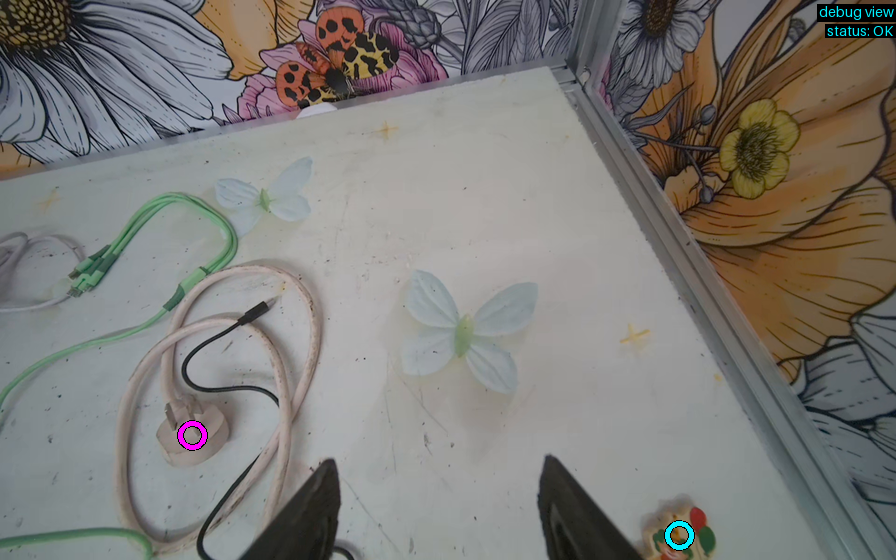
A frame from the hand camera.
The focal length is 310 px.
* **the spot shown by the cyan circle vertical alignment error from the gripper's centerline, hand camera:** 3.9 inches down
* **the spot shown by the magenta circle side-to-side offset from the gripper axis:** 6.2 inches left
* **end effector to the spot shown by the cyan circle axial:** 1.4 inches
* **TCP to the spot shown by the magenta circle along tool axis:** 3.3 inches
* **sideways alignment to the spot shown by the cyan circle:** 5.3 inches right
